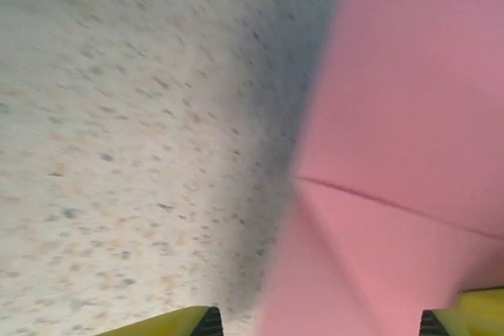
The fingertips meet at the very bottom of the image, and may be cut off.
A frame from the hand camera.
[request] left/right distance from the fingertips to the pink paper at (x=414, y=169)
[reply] right 1.5 inches
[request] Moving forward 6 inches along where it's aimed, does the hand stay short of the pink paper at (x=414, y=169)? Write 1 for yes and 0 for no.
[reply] 0
